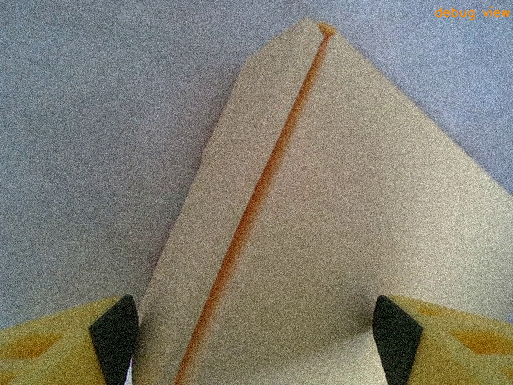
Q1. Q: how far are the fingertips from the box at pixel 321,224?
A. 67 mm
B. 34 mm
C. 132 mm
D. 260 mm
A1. B

